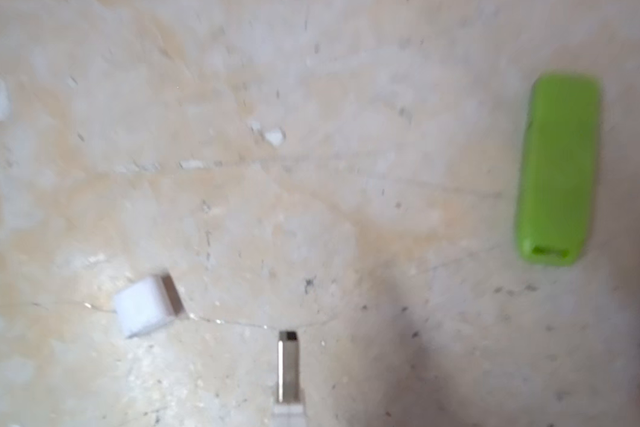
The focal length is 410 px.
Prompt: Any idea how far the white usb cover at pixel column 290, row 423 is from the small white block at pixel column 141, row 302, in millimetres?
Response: 83

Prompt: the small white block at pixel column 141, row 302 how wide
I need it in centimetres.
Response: 2.0

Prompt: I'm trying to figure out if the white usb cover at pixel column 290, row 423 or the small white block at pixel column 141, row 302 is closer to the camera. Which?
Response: white usb cover

